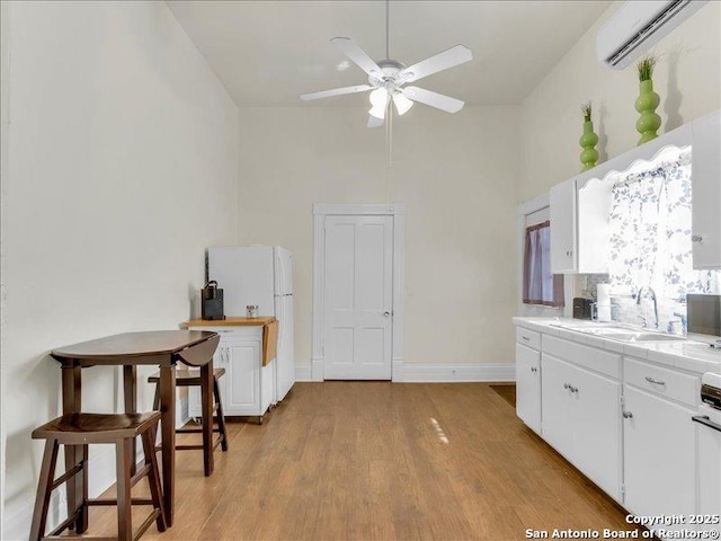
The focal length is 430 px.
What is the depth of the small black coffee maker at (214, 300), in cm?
373.6
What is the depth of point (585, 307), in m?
3.488
